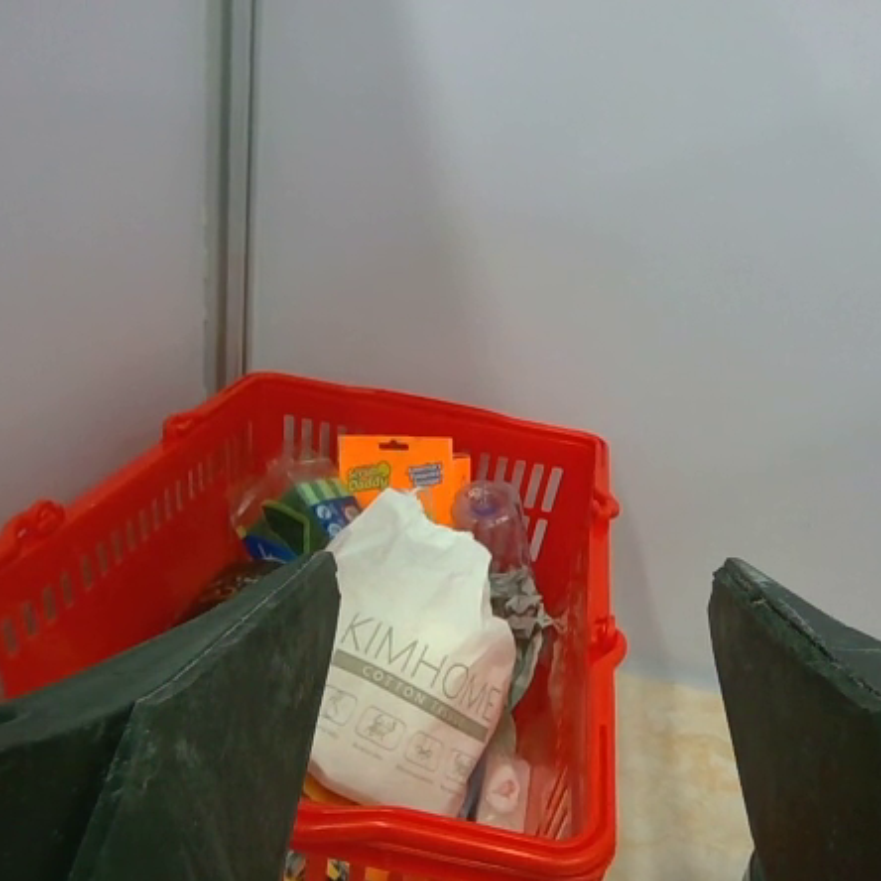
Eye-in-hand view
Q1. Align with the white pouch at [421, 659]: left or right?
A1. left

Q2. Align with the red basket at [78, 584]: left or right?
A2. left

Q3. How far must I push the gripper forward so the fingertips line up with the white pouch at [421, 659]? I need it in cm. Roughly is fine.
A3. approx. 11 cm

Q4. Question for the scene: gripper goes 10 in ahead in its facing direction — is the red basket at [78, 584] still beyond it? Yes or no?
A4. no

